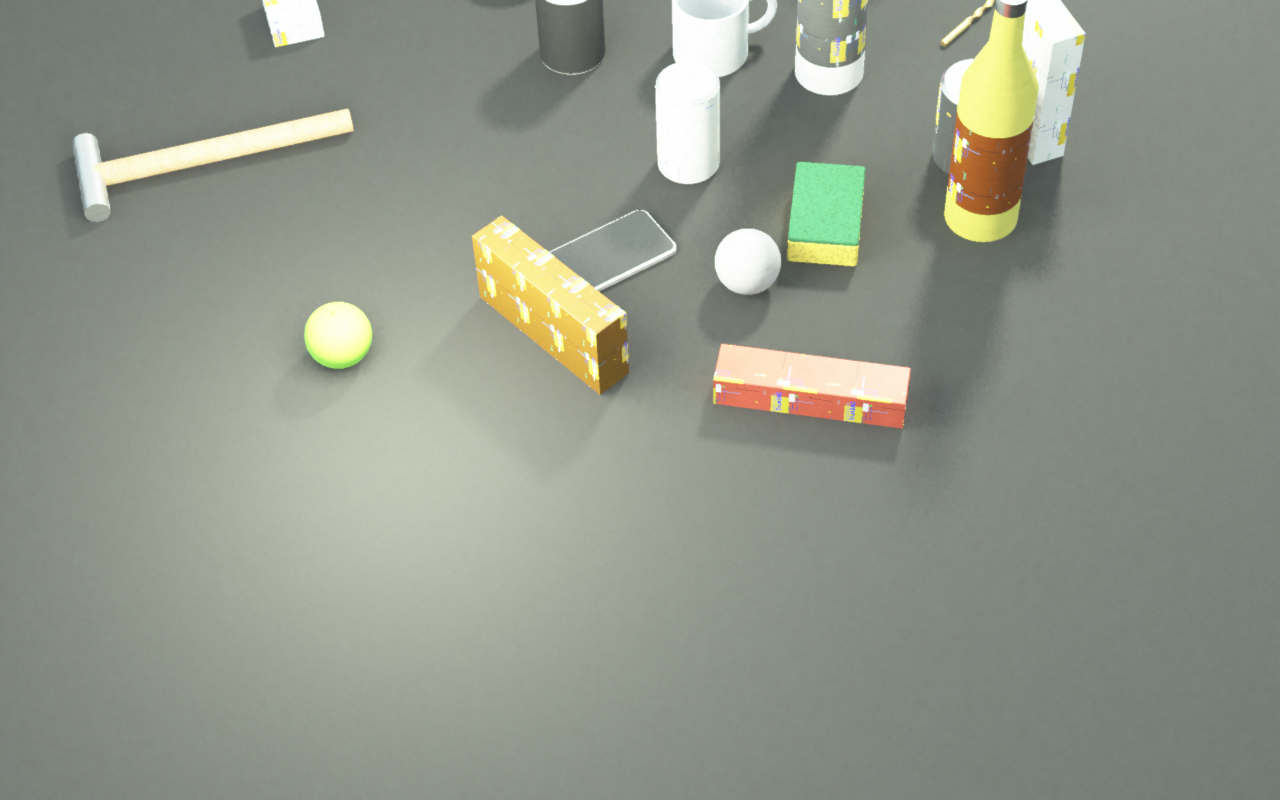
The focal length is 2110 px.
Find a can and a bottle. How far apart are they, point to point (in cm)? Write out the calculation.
Can: at (688, 122), depth ~ 217.4 cm
Bottle: at (993, 132), depth ~ 206.5 cm
Gap across the image ~ 29.7 cm
Depth gap = 217.4 - 206.5 = 10.9 cm
Distance = sqrt(gap across the image**2 + depth gap**2) = sqrt(29.7**2 + 10.9**2) = 31.6 cm
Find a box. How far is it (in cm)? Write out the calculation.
Location: (552, 304)
Opposite edges: (472, 238), (628, 366)
Size in pixels = sqrt((628 - 472)**2 + (366 - 238)**2) = 202 px
Physical size ~ 20.1 cm
Depth = focal length * physical size / size in pixels = 2110 * 20.1 / 202 = 210.0 cm
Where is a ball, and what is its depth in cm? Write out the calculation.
Location: (747, 261)
Opposite edges: (715, 262), (780, 262)
Size in pixels = 780 - 715 = 65 px
Physical size ~ 6.5 cm
Depth = focal length * physical size / size in pixels = 2110 * 6.5 / 65 = 211.0 cm
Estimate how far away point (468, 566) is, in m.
1.954
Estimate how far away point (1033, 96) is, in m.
2.049
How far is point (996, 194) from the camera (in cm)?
213.2
